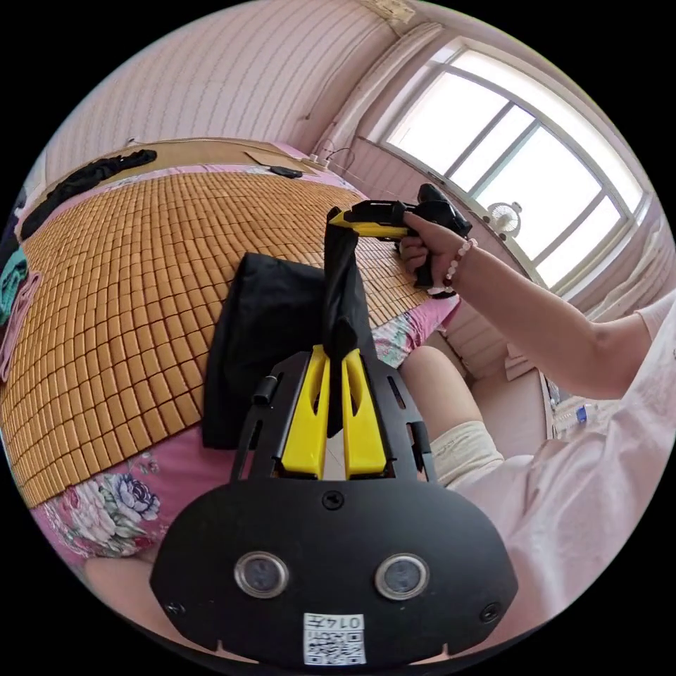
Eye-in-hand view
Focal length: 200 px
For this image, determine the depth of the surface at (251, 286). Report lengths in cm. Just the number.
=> 30.4
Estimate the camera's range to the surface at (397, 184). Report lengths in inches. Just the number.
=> 51.7
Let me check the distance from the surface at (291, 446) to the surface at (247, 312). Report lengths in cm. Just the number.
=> 26.1
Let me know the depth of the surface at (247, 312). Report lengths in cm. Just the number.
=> 27.9
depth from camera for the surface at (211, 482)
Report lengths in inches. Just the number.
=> 6.5
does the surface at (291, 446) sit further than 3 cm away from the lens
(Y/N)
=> Y
